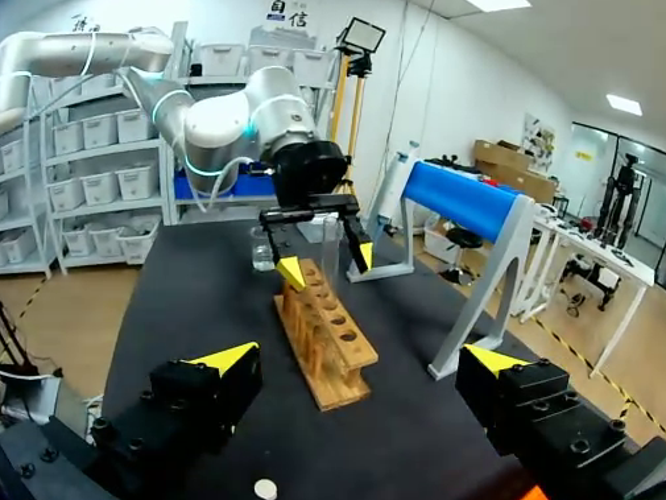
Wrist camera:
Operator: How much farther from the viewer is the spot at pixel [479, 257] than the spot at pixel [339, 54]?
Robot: Approx. 103cm.
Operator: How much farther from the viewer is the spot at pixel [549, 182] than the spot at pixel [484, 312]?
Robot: Approx. 217cm.
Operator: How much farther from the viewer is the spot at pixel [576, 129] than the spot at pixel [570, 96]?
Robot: Approx. 61cm.
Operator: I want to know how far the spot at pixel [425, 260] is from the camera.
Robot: Approx. 244cm.
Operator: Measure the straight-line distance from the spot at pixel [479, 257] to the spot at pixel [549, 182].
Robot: Approx. 153cm.
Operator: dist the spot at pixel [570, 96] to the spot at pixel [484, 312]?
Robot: Approx. 543cm.
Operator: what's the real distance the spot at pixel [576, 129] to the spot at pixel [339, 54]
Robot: Approx. 540cm.
